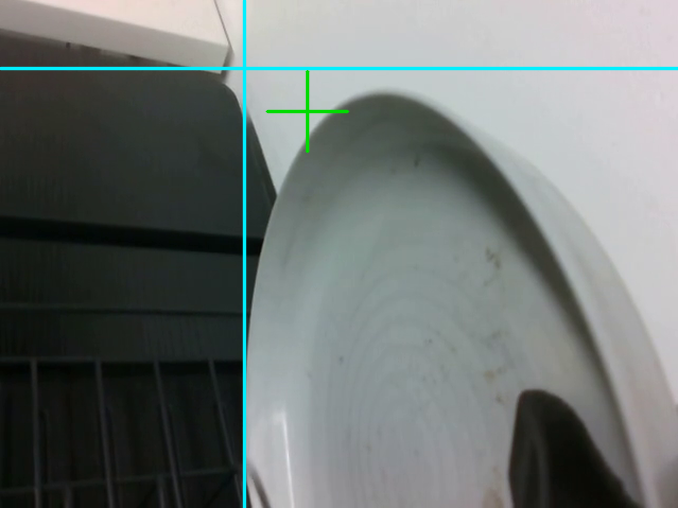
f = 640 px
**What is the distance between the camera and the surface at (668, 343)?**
255 mm

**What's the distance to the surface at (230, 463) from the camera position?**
327 mm

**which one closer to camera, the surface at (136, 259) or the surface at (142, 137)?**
The surface at (136, 259)

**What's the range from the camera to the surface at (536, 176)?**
306 mm

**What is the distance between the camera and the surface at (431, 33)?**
385 mm

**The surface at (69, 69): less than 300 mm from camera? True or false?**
False

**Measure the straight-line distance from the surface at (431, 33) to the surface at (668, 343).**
224 mm

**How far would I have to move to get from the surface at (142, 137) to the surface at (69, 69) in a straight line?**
86 mm

